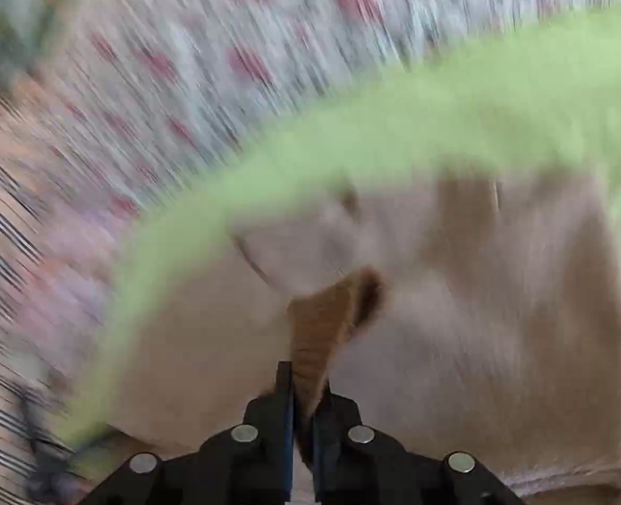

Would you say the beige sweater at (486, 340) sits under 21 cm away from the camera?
Yep
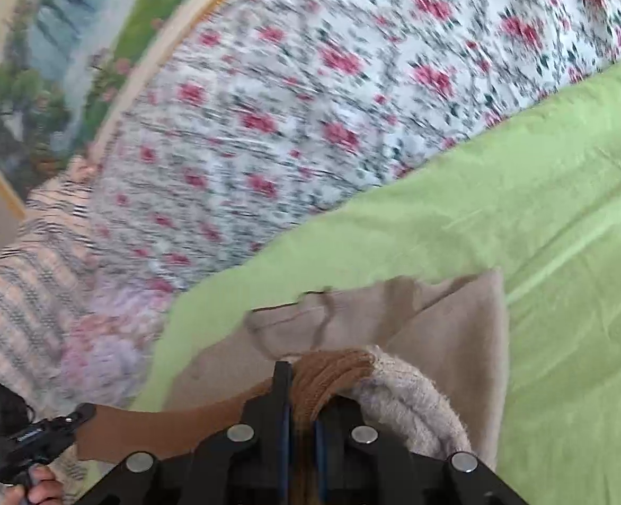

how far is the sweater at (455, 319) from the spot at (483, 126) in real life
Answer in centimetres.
24.3
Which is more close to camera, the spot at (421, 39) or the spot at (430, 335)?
spot at (430, 335)
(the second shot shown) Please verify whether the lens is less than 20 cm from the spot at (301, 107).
Nope
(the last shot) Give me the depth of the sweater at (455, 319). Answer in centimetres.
23.5
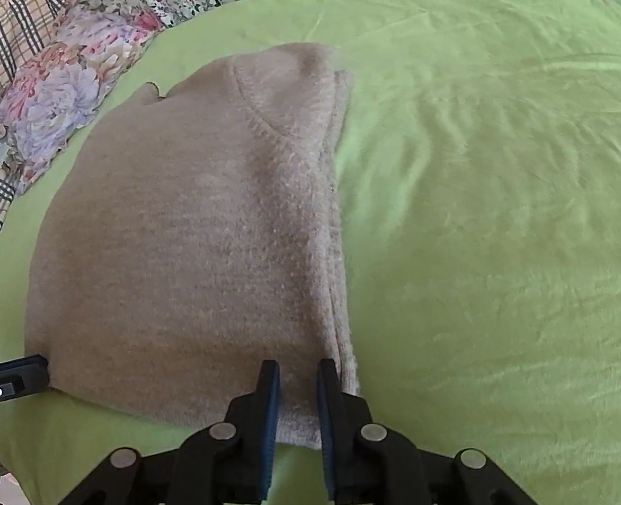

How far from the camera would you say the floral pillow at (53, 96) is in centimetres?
41.3
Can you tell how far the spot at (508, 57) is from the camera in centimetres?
21.9
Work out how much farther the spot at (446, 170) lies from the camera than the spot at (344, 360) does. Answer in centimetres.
5.8
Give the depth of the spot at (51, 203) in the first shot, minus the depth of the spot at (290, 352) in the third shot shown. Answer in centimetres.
43.4
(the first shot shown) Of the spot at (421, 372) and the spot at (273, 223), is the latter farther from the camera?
Yep
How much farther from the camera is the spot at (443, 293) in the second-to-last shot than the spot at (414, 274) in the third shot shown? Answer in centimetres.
12.9
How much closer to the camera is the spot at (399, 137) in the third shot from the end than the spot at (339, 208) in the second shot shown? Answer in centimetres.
16.8
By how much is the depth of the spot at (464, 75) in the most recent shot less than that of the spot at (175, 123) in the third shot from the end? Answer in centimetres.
17.6
